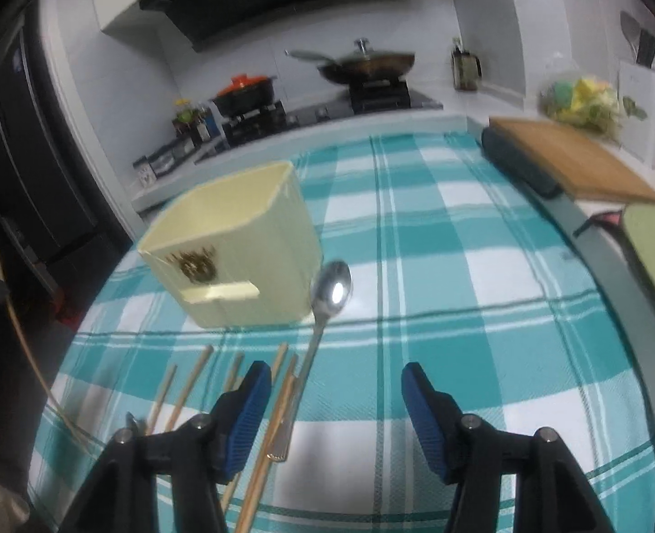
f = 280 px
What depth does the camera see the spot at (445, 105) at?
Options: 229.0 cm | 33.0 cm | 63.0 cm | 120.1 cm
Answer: 63.0 cm
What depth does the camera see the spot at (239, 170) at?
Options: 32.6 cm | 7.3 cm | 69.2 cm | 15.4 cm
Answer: 69.2 cm
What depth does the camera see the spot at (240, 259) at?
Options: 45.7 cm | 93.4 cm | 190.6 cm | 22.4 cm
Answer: 22.4 cm
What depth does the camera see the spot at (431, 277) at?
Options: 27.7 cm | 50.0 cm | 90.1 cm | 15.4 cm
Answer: 27.7 cm
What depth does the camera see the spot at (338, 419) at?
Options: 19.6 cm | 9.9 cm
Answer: 19.6 cm
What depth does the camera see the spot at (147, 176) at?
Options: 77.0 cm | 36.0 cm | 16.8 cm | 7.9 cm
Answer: 77.0 cm
